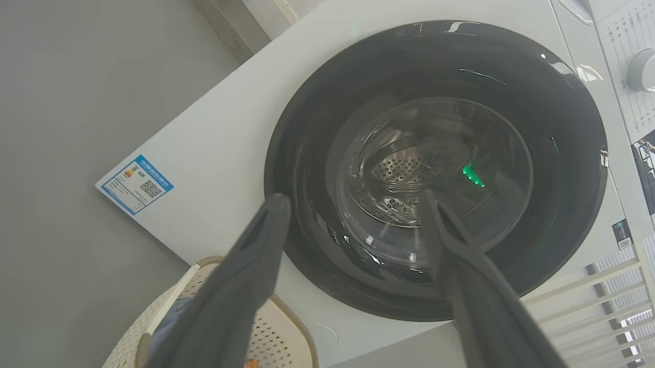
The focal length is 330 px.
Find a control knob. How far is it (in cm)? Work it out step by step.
Position in the image: (646, 70)
Edge pixels: (649, 49), (649, 92)
Apparent size = 92 - 49 = 43 px
Real size ≈ 5.3 cm
Distance = focal length · real size / apparent size = 330 · 5.3 / 43 = 40.7 cm
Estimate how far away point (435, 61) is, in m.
0.38
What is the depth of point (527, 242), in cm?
49.1
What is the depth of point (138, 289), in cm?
50.4
